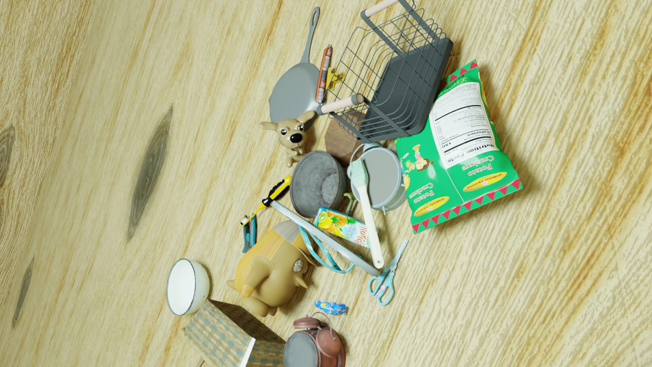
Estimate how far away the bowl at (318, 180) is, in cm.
100.3
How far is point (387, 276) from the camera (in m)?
0.88
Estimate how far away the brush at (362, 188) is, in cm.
88.8
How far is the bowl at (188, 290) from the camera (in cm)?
128.9
